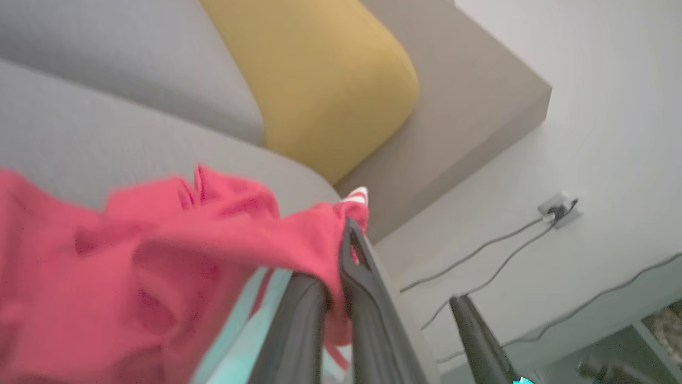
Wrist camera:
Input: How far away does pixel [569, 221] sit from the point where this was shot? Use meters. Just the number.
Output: 0.738
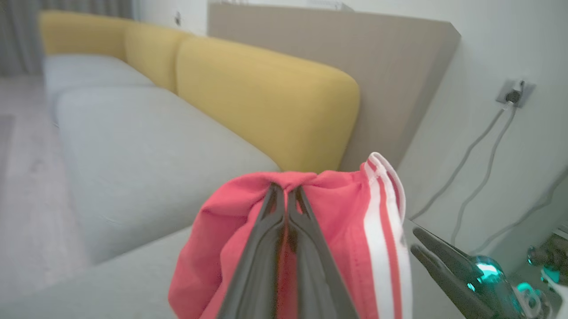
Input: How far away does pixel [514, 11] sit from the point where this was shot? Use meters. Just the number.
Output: 0.581
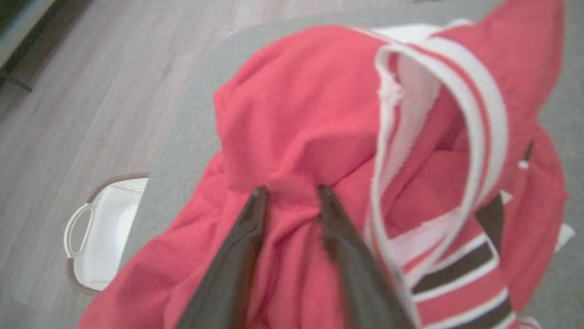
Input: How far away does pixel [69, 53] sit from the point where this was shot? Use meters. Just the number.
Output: 1.111
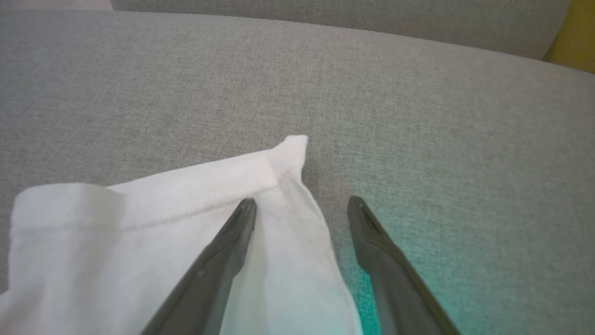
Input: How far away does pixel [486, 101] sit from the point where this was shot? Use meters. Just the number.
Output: 0.126
